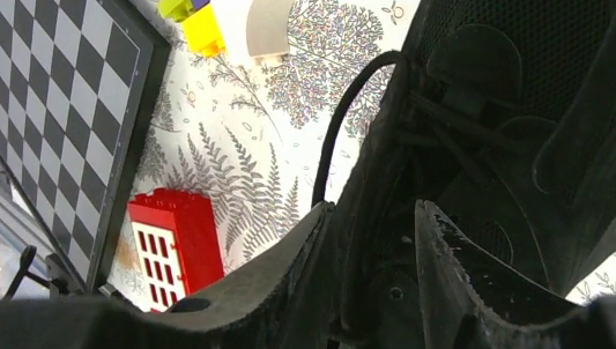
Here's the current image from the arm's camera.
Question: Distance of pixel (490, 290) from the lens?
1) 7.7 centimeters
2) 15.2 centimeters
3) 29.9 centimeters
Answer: 1) 7.7 centimeters

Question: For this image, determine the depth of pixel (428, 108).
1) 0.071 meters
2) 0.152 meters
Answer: 2) 0.152 meters

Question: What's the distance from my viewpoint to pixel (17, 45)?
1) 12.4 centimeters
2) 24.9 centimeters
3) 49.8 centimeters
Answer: 3) 49.8 centimeters

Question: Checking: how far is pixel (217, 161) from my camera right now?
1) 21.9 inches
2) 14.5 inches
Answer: 2) 14.5 inches

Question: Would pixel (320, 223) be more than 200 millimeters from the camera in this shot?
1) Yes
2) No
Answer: 2) No

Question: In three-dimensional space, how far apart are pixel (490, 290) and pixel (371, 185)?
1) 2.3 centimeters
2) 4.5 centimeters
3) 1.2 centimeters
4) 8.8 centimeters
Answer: 4) 8.8 centimeters

